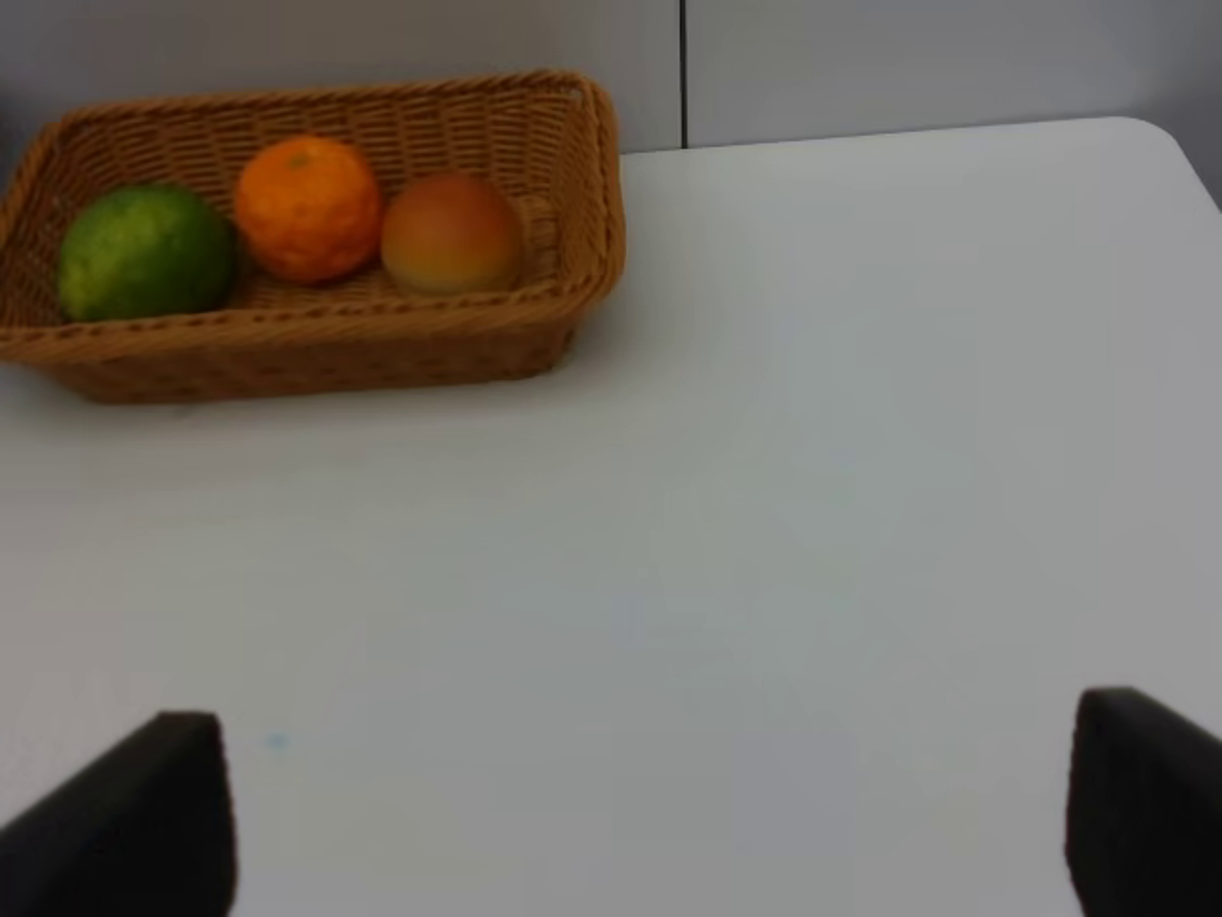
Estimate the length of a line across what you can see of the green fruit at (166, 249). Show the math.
Actual size ~ 8.1 cm
Edges: (61, 258), (238, 243)
Size in pixels = sqrt((238 - 61)**2 + (258 - 243)**2) = 178 px
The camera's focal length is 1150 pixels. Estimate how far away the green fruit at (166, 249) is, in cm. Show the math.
Depth = focal length * actual size / size in pixels = 1150 * 8.1 / 178 = 52.3 cm
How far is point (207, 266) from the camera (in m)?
0.556
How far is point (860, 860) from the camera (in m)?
0.383
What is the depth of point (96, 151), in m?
0.617
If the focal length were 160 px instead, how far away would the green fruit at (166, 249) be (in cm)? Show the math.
Depth = focal length * actual size / size in pixels = 160 * 8.1 / 178 = 7.3 cm
